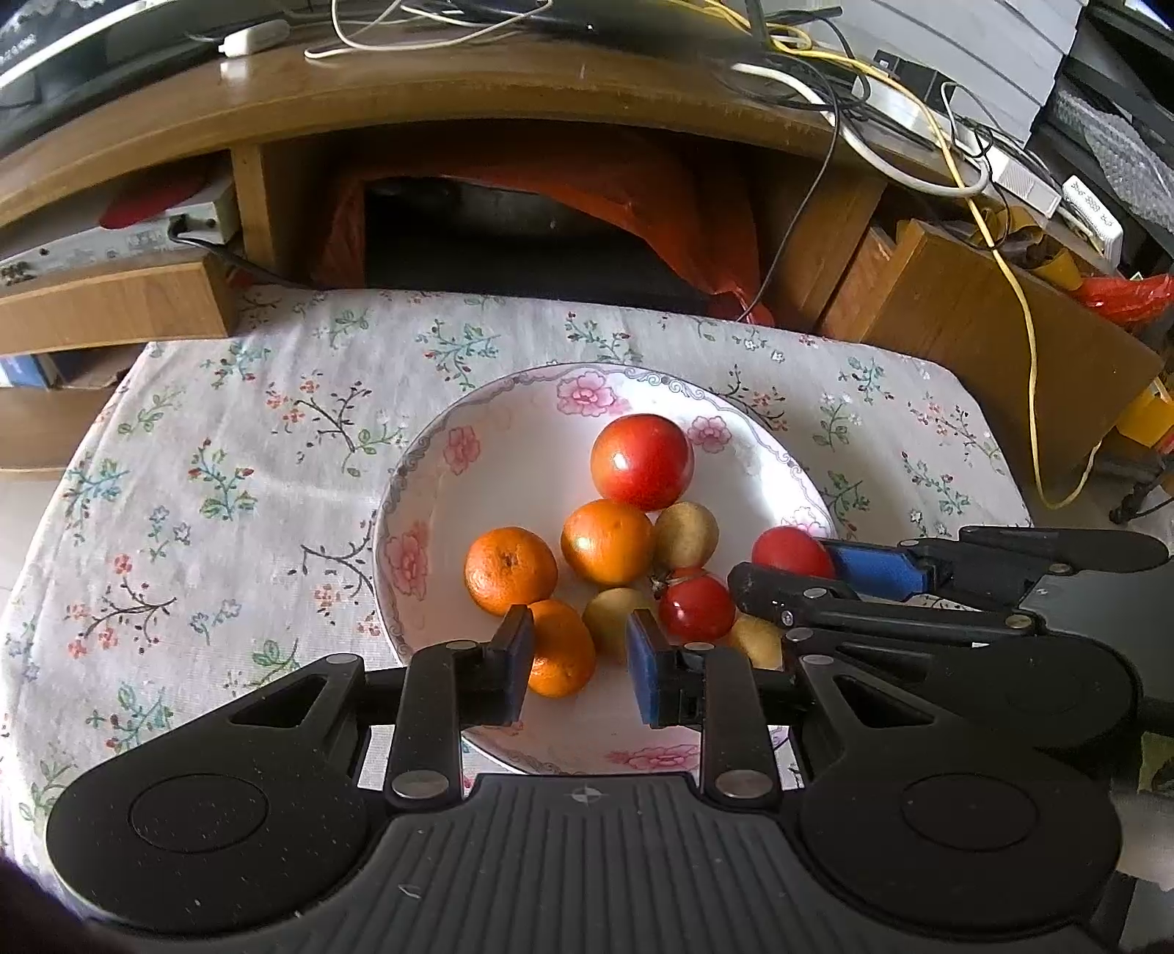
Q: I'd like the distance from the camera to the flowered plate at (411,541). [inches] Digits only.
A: 7.8
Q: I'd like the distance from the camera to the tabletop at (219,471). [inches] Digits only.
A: 8.8
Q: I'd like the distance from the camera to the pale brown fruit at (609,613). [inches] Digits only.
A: 7.5
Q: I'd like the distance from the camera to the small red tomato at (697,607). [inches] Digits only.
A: 7.8
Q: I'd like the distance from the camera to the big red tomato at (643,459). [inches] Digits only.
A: 8.5
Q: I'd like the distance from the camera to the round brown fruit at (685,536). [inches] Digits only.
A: 8.4
